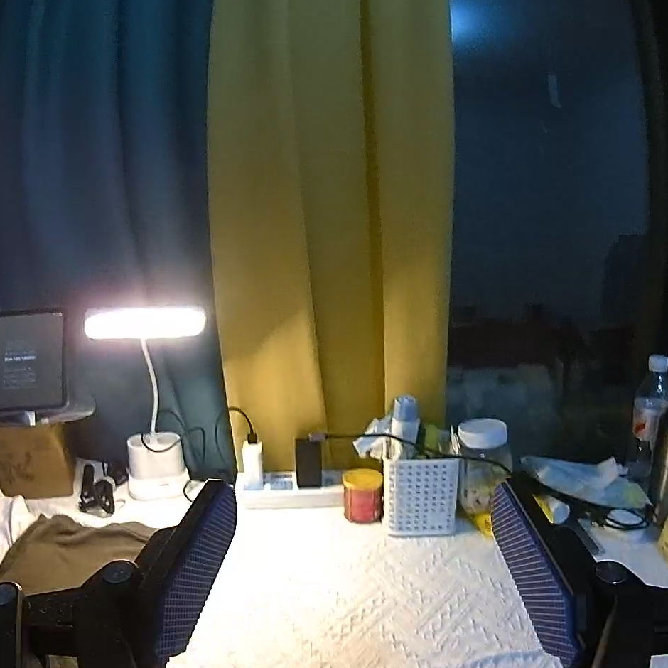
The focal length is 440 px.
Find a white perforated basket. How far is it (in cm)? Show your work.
Location: (418, 487)
Endpoints: (383, 497), (456, 497)
Span in pixels = 456 - 383 = 73 px
Actual span: about 9.5 cm
Distance from the camera = focal length * actual span / span in pixels = 440 * 9.5 / 73 = 57.3 cm
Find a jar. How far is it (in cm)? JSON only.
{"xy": [481, 440], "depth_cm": 53.1}
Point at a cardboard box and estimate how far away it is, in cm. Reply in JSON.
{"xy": [27, 462], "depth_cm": 50.8}
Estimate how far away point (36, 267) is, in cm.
56.8
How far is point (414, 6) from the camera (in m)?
0.409
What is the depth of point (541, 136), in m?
0.729
